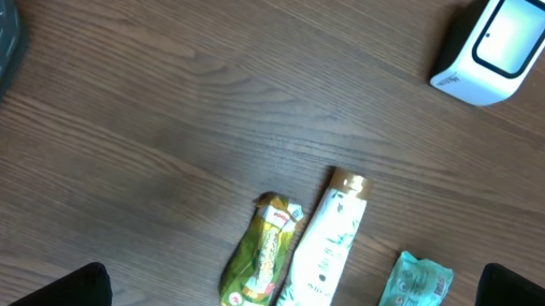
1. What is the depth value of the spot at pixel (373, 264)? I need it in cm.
About 44.6 cm from the camera.
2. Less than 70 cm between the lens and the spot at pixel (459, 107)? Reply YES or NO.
YES
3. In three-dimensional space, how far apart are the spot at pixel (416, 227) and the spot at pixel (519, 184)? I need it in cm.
17.0 cm
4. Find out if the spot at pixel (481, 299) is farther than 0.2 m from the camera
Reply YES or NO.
NO
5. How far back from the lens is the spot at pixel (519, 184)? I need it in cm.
Roughly 47.7 cm from the viewpoint.
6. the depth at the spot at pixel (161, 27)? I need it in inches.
Roughly 16.0 in.
